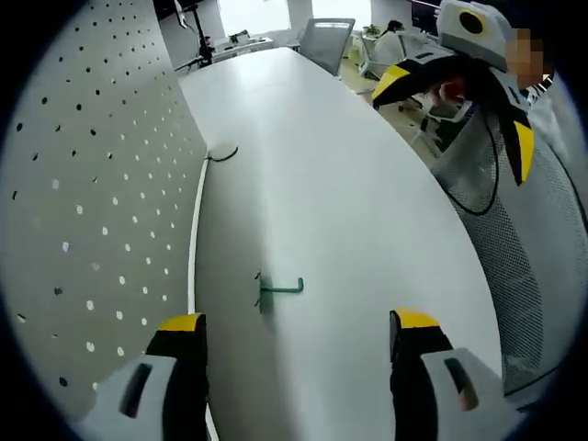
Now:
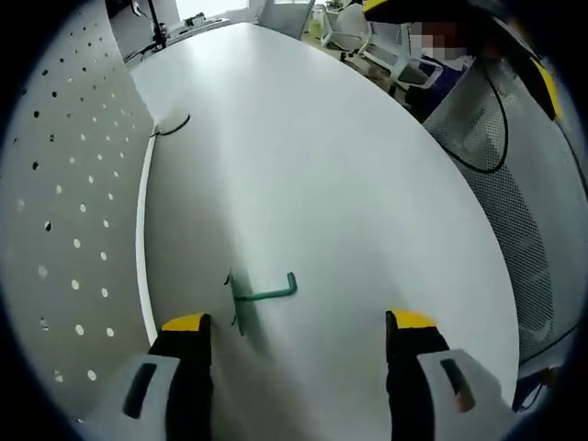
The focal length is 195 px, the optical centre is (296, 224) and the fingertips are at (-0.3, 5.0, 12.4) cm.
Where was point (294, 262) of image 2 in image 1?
[309, 268]
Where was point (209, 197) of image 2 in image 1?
[249, 214]
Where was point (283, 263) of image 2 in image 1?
[298, 269]
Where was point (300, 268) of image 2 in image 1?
[314, 274]
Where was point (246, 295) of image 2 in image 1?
[268, 287]
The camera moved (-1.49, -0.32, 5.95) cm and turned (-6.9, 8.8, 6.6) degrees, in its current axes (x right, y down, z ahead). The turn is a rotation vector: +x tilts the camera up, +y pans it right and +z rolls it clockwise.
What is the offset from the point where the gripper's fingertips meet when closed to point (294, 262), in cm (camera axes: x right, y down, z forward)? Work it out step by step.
Match in image 1: (309, 268)
Lens distortion: too large to triangulate
Estimated depth ≈ 13.4 cm
Right of the camera = (x − centre x) × depth ÷ focal length = (294 − 296) × 13.4 ÷ 195 = -0.1 cm
Down from the camera = (y − centre y) × depth ÷ focal length = (262 − 224) × 13.4 ÷ 195 = 2.6 cm
Offset = (right, down, depth) − fingertips = (-0.1, 2.6, 13.4) − (-0.3, 5.0, 12.4) = (0.2, -2.4, 1.0) cm
Would closing now pinch that exact spot? no
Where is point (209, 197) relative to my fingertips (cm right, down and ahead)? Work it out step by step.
Match in image 1: (249, 214)
Lens distortion: small
Corrected for the turn = (249, 214) rotated by (6.9, -8.8, -6.6) degrees = (213, 197)
Parallax in x = 213 − 209 = 4 px, too small to triangulate
Estimated depth ≈ 15.6 cm
Right of the camera ≈ -7.6 cm
Down from the camera ≈ -2.4 cm
Offset = (right, down, depth) − fingertips = (-7.6, -2.4, 15.6) − (-0.3, 5.0, 12.4) = (-7.3, -7.4, 3.2) cm
Would closing now pinch that exact spot? no
